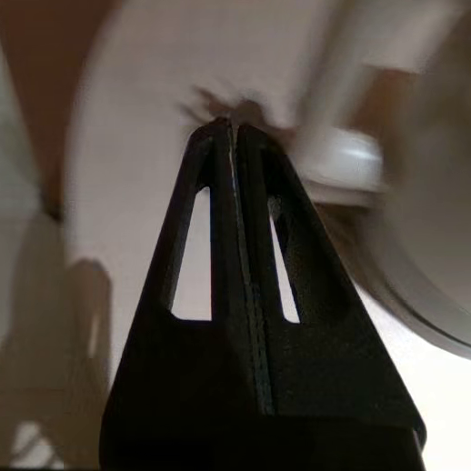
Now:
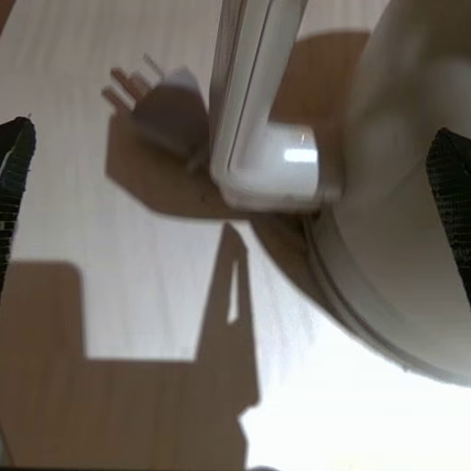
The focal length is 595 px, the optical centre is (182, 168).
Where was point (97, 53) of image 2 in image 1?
[175, 75]
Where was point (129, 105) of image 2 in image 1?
[205, 118]
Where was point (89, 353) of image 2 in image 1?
[167, 319]
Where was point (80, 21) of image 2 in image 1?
[161, 48]
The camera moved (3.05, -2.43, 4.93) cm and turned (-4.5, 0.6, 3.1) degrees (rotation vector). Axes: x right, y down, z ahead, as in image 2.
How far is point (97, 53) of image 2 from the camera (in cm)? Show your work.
Match in image 1: (175, 75)
Lens distortion: small
With the camera's turn undone = (175, 75) rotated by (4.5, -0.6, -3.1) degrees = (162, 27)
Disparity in x = 162 - 97 = 65 px
Pixels from centre = 162 - 182 = -20 px
Depth = (focal length * move right - pixels from centre * move ahead) / disparity = (595 * 3.05 - (-20) * 4.93) / 65 = (1814.75 - (-98.6)) / 65 = 1913.35 / 65 = 29.4 cm
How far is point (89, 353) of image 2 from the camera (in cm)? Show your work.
Match in image 1: (167, 319)
Lens distortion: small
With the camera's turn undone = (167, 319) rotated by (4.5, -0.6, -3.1) degrees = (168, 271)
Disparity in y = 271 - 353 = -82 px
Pixels from centre = 271 - 168 = 103 px
Depth = (focal length * move down - pixels from centre * move ahead) / disparity = (595 * (-2.43) - 103 * 4.93) / (-82) = (-1445.85 - 507.79) / (-82) = -1953.64 / (-82) = 23.8 cm
